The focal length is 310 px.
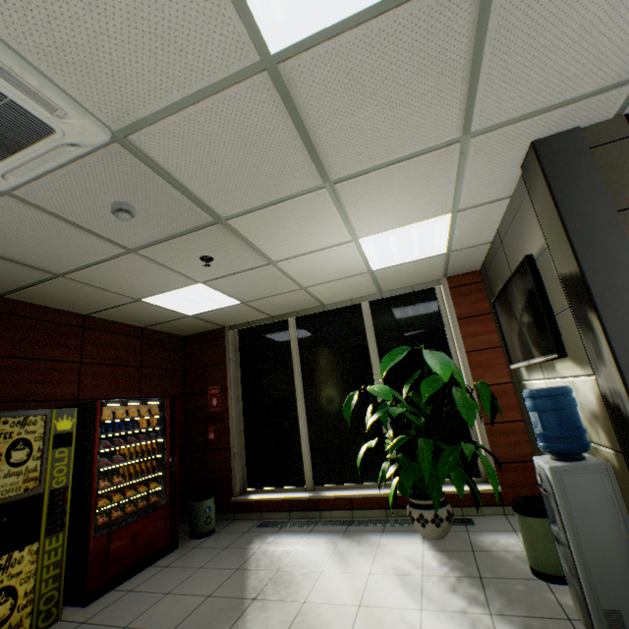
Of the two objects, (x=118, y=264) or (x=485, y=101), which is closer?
(x=485, y=101)

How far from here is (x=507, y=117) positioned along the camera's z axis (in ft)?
6.73

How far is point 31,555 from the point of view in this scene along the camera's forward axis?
9.27 feet

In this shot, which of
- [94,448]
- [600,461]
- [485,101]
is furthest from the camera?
[94,448]

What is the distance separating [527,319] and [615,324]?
3.37 ft

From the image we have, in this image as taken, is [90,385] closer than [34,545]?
No

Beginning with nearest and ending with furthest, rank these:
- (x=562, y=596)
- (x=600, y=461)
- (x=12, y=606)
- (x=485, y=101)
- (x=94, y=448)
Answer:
1. (x=485, y=101)
2. (x=600, y=461)
3. (x=562, y=596)
4. (x=12, y=606)
5. (x=94, y=448)

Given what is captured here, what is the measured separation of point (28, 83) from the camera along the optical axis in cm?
146

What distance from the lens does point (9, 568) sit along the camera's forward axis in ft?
8.70

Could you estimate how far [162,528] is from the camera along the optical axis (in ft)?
13.5

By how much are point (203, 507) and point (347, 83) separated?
5414mm

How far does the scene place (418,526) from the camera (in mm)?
3617

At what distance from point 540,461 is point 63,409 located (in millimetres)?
4430

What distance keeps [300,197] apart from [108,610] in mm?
4279

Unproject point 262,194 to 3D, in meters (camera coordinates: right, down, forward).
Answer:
(-0.41, -0.95, 2.48)

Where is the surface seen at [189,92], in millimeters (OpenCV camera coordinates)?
(-654, -1156, 1641)

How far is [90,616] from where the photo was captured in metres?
2.98

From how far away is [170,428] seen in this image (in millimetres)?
4547

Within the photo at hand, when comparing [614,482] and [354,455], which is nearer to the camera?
[614,482]

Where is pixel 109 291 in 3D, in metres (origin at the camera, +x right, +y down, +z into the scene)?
(-2.53, -0.29, 3.89)

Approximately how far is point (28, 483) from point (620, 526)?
468cm

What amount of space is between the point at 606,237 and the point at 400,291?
3146 mm

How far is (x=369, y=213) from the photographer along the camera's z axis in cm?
293
